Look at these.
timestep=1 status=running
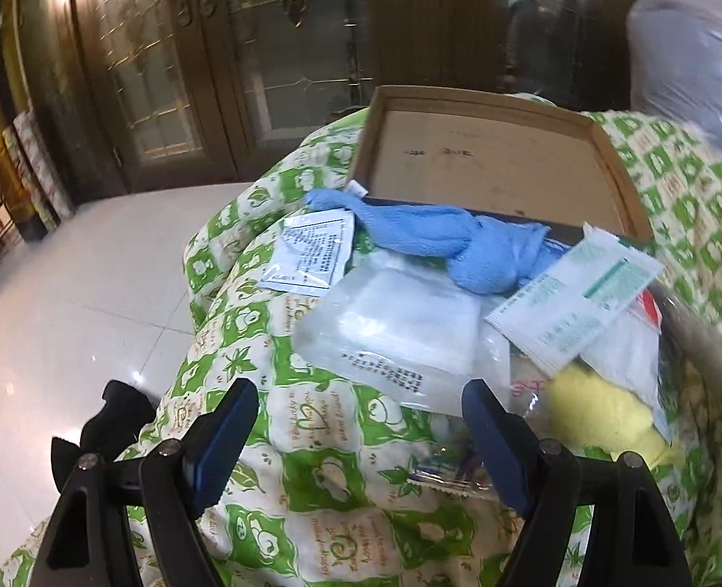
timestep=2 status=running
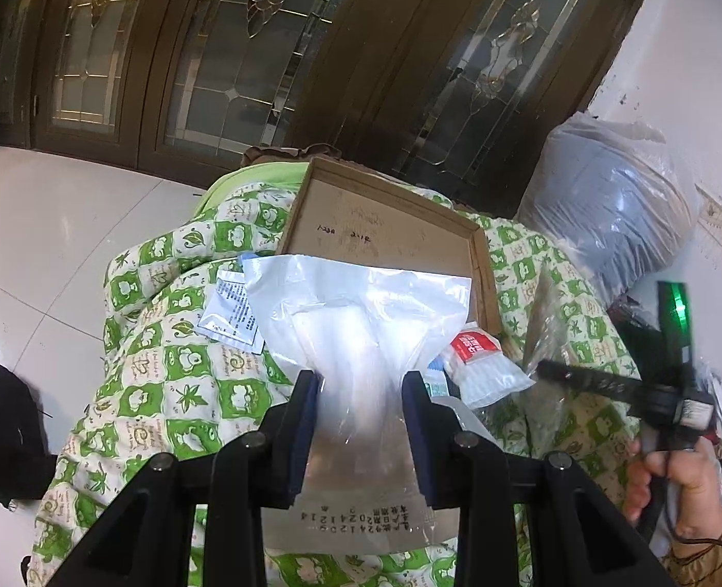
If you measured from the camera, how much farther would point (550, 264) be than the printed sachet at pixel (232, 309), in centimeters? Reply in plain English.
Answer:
Around 17.4 centimeters deeper.
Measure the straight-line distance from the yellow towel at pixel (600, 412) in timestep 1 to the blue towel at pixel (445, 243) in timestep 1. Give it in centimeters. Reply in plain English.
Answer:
roughly 14.4 centimeters
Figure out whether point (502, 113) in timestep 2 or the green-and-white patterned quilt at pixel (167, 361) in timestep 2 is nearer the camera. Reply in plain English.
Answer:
The green-and-white patterned quilt at pixel (167, 361) in timestep 2 is the nearer one.
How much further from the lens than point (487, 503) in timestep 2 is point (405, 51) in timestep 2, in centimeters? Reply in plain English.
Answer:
Around 77.3 centimeters deeper.
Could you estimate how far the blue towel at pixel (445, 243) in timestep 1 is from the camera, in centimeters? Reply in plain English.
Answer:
The blue towel at pixel (445, 243) in timestep 1 sits about 20.6 centimeters away.
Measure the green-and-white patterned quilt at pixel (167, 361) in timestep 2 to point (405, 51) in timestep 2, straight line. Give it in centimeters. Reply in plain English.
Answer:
Close to 109.5 centimeters.
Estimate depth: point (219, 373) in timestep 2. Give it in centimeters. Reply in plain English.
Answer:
Estimated at 24.0 centimeters.
